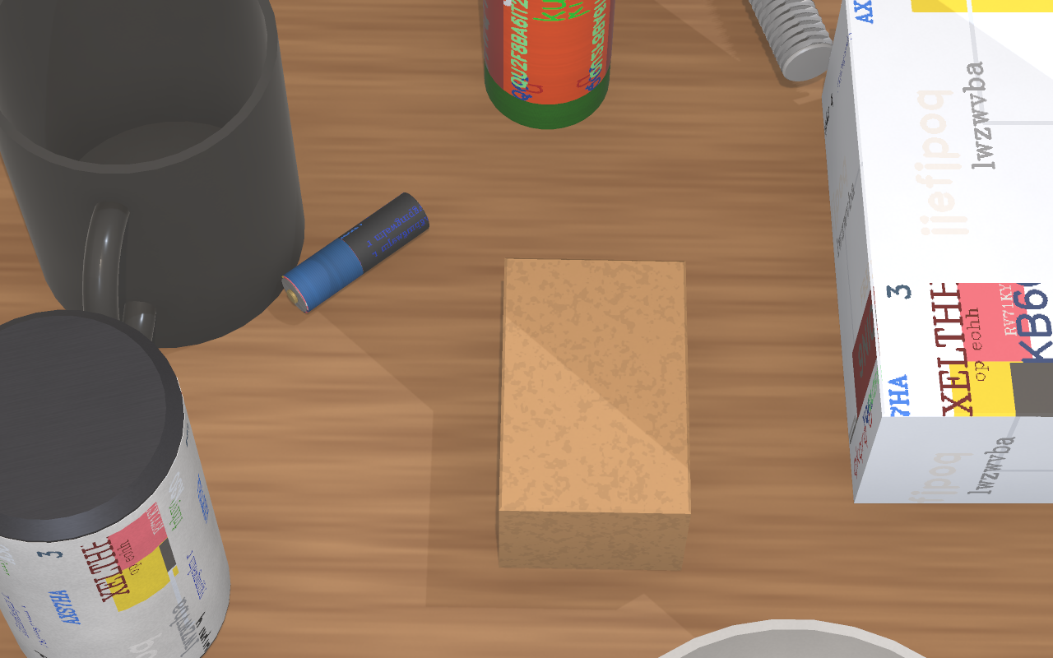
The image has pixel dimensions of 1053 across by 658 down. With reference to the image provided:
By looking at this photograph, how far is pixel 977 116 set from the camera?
0.700m

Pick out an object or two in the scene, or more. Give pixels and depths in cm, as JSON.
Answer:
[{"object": "box", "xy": [594, 414], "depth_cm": 66.9}, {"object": "battery", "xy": [354, 252], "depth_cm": 73.0}]

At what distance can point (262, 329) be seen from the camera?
73.1 cm

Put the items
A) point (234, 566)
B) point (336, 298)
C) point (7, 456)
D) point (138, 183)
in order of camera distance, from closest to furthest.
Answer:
point (7, 456), point (138, 183), point (234, 566), point (336, 298)

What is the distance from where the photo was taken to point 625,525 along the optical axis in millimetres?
663

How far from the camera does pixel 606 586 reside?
2.264ft

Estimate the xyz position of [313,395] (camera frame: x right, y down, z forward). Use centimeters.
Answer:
(-6.7, 2.1, 72.0)

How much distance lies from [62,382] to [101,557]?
0.046 metres

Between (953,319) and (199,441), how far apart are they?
0.234m

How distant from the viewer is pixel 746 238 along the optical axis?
749 millimetres

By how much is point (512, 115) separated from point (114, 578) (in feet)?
0.796

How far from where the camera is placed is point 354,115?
2.531 ft

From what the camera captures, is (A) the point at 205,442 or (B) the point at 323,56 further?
(B) the point at 323,56

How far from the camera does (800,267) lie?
74.4cm

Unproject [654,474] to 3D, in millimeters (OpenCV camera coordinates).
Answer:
(37, 42, 660)

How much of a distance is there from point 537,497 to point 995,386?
0.135 metres

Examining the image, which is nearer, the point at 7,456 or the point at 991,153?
the point at 7,456

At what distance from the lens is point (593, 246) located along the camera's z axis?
0.747m
